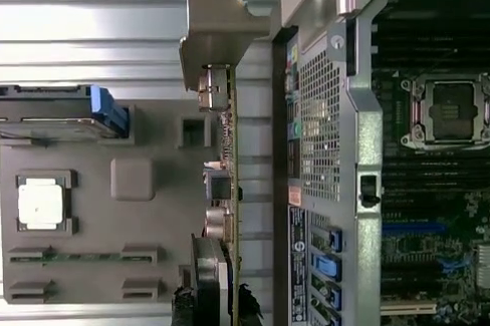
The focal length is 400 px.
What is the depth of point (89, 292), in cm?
40.1
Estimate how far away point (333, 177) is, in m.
0.279
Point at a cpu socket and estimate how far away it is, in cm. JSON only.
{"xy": [451, 104], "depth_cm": 39.1}
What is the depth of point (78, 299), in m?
0.401
